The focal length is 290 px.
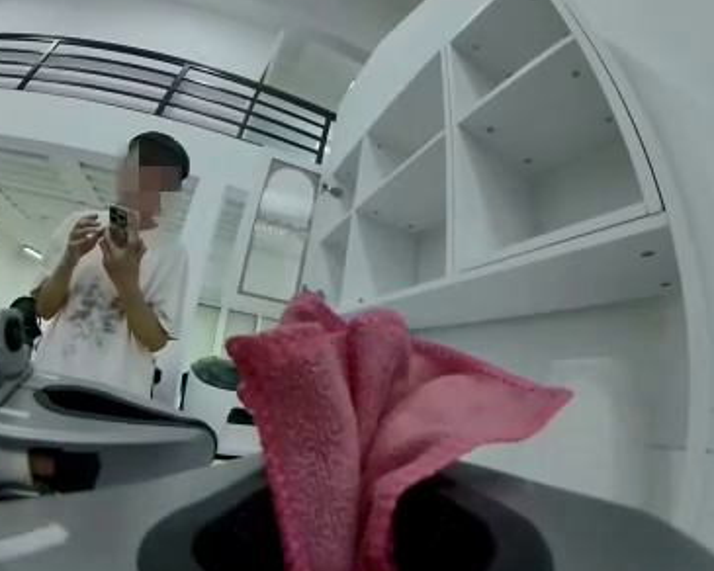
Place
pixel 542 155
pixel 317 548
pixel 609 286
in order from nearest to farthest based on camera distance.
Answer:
pixel 317 548
pixel 609 286
pixel 542 155

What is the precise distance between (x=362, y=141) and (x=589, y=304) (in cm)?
84.9

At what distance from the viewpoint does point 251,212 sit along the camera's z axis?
1.019 metres

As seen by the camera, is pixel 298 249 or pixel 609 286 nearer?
pixel 609 286

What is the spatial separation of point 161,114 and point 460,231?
3134mm

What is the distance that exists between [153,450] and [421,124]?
1026mm

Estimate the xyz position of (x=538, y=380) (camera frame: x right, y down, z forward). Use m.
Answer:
(0.352, 0.179, 0.497)

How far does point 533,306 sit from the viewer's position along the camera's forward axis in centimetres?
48.0

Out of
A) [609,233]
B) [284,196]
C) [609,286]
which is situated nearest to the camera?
[609,233]

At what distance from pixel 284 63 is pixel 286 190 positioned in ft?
11.654

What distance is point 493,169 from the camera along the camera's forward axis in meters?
0.530

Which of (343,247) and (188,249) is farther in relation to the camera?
(188,249)

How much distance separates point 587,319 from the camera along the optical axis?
1.448 feet

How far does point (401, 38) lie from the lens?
177.1cm

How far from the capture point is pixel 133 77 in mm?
2237

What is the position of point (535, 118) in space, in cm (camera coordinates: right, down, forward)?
(31.8, -30.4, 44.7)

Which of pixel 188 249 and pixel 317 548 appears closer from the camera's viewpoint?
pixel 317 548

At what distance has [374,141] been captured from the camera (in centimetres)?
97.3

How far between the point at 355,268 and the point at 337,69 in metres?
4.012

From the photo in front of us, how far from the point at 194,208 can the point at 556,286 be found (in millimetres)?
2398

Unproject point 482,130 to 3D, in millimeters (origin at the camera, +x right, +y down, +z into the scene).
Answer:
(237, -298, 504)

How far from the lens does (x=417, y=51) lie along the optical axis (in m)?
1.431

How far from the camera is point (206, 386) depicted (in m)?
1.191
